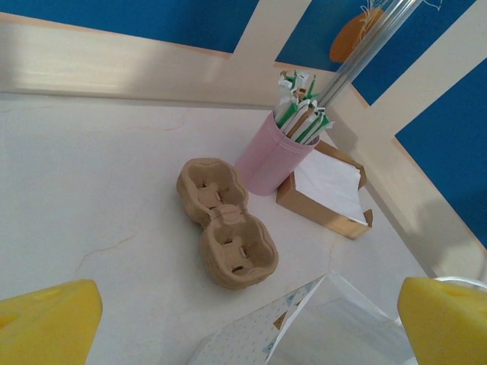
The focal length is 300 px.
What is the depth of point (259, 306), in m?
0.474
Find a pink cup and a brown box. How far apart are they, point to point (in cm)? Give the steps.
Pink cup: at (271, 156), depth ≈ 54.3 cm
Brown box: at (291, 199), depth ≈ 60.9 cm
Offset across the image ≈ 9.5 cm
Depth offset = 60.9 − 54.3 = 6.6 cm
Distance = √(offset across the image² + depth offset²) = √(9.5² + 6.6²) = 11.6 cm
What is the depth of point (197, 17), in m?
0.548
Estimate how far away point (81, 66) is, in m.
0.529
